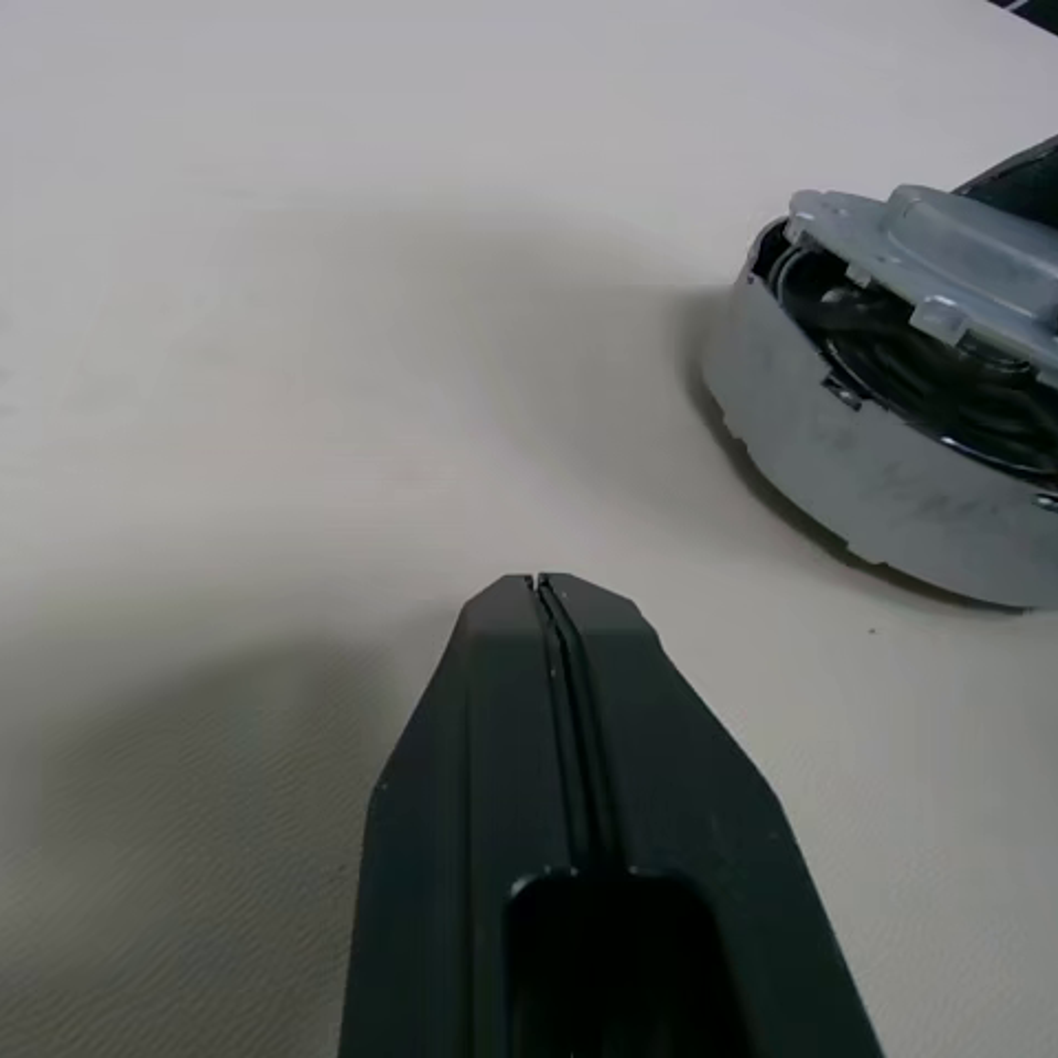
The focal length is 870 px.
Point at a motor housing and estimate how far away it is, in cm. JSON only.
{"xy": [937, 519], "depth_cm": 14.3}
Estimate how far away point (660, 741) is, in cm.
6.6
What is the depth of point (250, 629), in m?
0.116
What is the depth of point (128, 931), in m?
0.089
